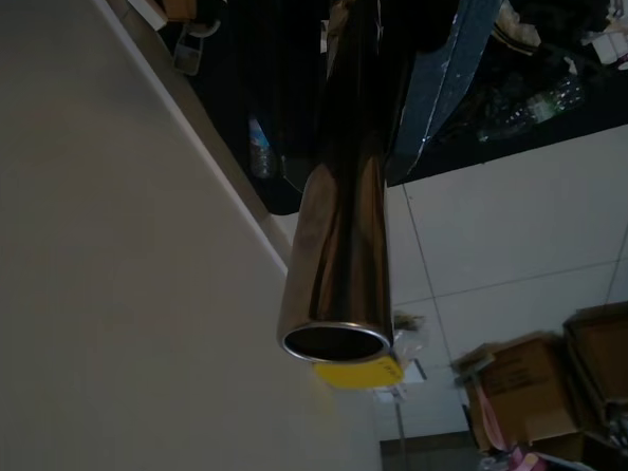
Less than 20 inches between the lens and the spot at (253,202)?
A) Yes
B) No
B)
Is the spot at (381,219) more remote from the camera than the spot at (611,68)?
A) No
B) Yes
A)
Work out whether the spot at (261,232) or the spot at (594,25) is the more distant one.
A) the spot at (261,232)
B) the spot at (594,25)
A)
